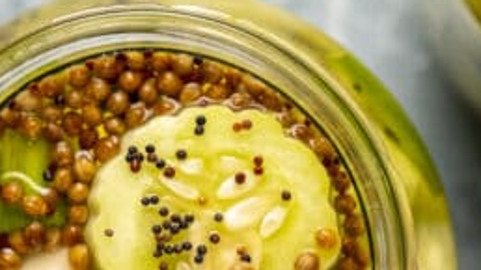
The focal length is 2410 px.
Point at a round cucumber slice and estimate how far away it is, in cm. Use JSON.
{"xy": [213, 228], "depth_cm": 38.6}
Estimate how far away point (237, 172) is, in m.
0.38
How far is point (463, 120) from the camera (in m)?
0.44
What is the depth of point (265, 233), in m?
0.38
